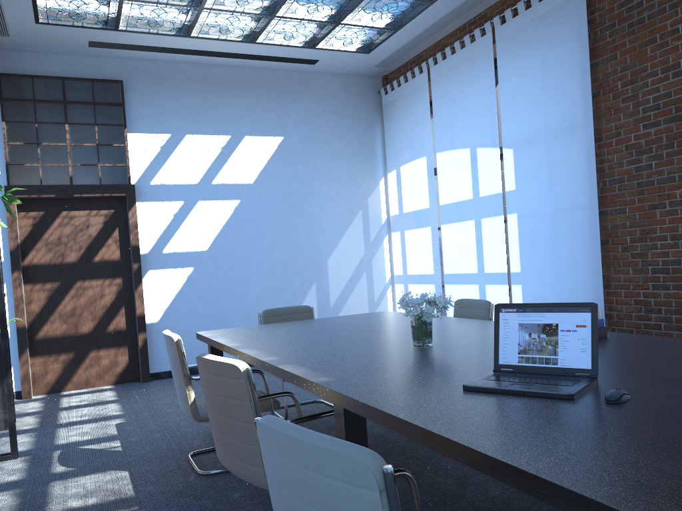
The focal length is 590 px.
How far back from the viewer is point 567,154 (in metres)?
5.51

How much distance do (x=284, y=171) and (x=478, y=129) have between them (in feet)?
9.00

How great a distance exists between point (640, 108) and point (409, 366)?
141 inches

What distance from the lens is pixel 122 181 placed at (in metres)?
7.19

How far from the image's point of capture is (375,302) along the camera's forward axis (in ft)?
28.4

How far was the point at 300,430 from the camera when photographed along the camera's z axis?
134 centimetres

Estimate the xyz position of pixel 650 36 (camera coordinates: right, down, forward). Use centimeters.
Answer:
(248, -195, 474)

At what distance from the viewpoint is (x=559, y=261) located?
5710 millimetres

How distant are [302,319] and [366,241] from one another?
3282mm

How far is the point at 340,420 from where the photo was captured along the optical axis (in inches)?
95.6

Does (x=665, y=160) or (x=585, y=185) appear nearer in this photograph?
(x=665, y=160)

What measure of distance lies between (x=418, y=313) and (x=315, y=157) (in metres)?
5.54

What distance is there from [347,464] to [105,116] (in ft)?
22.9

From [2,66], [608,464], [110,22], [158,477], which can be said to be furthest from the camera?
[2,66]

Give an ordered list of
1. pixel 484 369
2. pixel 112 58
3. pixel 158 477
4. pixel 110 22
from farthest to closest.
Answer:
pixel 112 58
pixel 110 22
pixel 158 477
pixel 484 369

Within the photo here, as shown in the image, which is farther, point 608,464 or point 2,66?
point 2,66

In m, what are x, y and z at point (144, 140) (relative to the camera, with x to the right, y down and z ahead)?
(-2.45, -1.73, 7.35)

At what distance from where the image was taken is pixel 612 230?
17.1 feet

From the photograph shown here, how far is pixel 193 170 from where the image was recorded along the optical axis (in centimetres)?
759

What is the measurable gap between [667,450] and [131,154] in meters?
7.07

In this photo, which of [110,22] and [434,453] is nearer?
[434,453]

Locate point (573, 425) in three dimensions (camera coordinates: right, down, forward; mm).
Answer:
(630, 398, 1602)

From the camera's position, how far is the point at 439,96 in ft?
23.9
